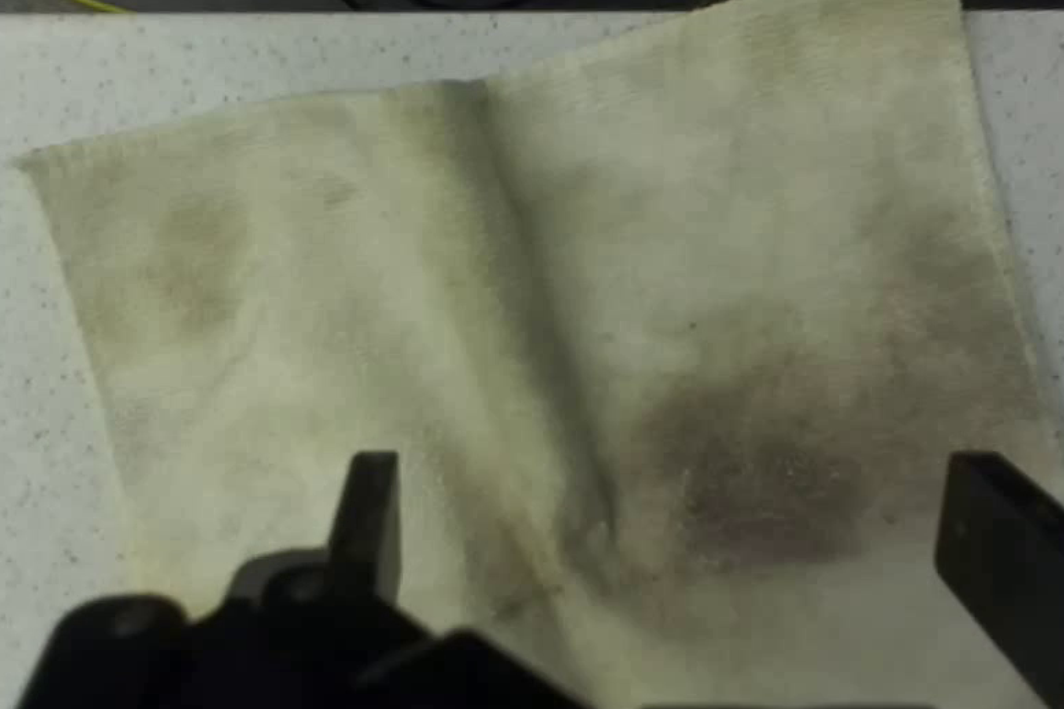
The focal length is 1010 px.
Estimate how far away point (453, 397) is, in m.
0.292
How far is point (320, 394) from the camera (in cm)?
29.2
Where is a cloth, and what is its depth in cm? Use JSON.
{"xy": [609, 276], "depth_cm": 28.6}
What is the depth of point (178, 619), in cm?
11.1
